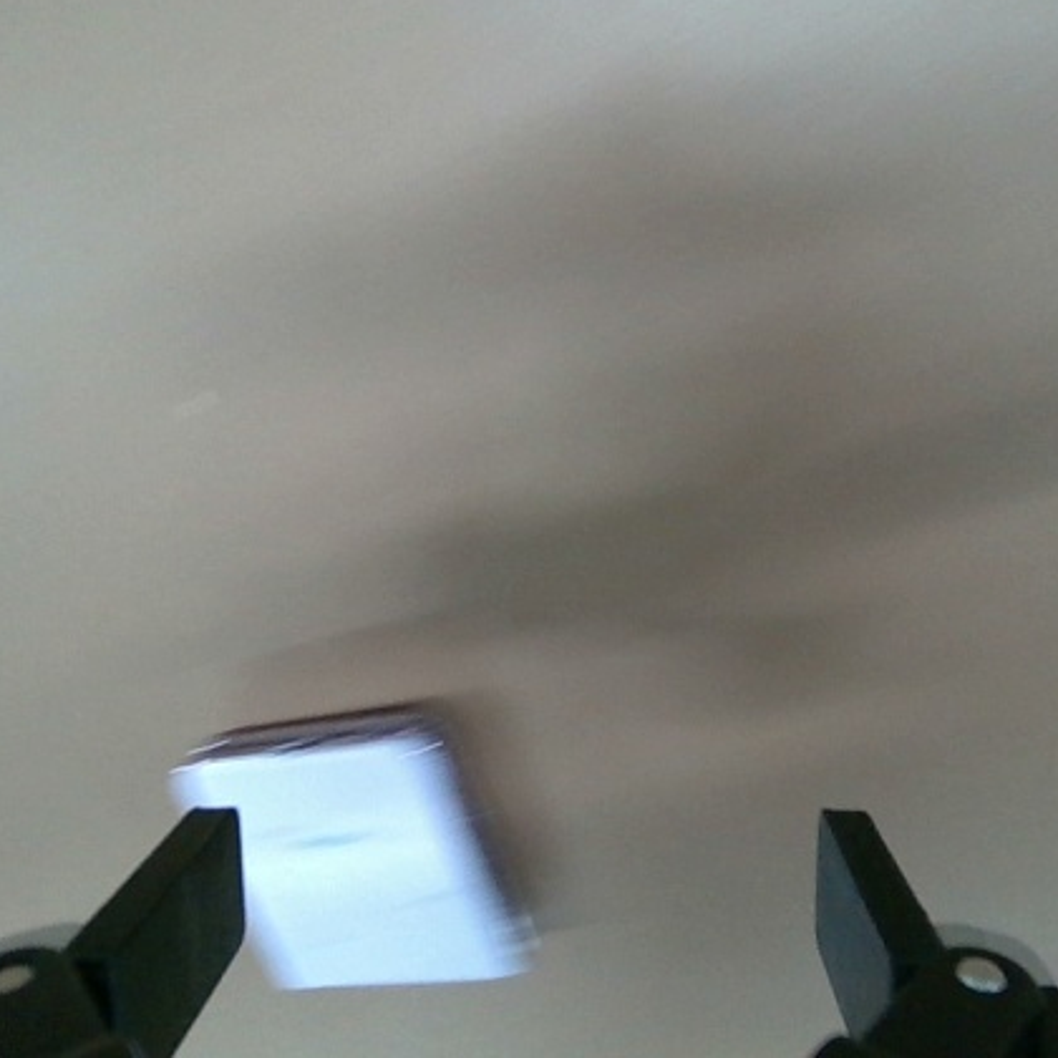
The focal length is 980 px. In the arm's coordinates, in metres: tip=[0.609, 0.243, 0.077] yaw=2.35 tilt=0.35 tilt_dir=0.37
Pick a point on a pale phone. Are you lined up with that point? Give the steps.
Pale phone: at (366, 877)
Spot straight below the gripper: (598, 580)
Gap right in the image ~ -0.063 m
Gap up in the image ~ -0.087 m
Image right, in the arm's axes = (cos(yaw), sin(yaw)) = (cos(2.35), sin(2.35)) = (-0.703, 0.711)
Image up, in the arm's axes = (-sin(yaw), cos(yaw)) = (-0.711, -0.703)
Move = gap right * image right + gap up * image up = -0.063 * (-0.703, 0.711) + (-0.087) * (-0.711, -0.703) = (0.106, 0.016) m
Target = tip + move = (0.609, 0.243) + (0.106, 0.016) = (0.715, 0.259) m
Length of the move = sqrt(0.106**2 + 0.016**2) = 0.107 m
Lined up (within 0.02 m)? 0.107 >= 0.02, so no
